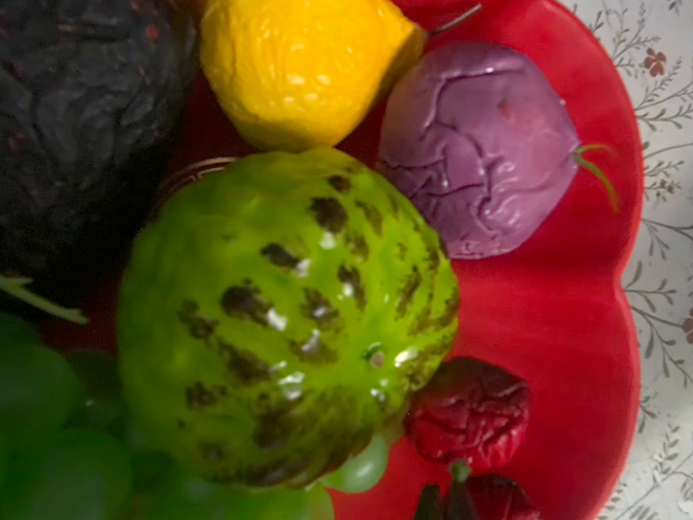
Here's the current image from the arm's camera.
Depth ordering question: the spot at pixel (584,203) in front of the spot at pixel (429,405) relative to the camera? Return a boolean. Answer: False
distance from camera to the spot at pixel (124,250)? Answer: 12.3 centimeters.
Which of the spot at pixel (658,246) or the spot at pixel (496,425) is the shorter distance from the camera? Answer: The spot at pixel (496,425).
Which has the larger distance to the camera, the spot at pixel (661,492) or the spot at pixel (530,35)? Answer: The spot at pixel (661,492).
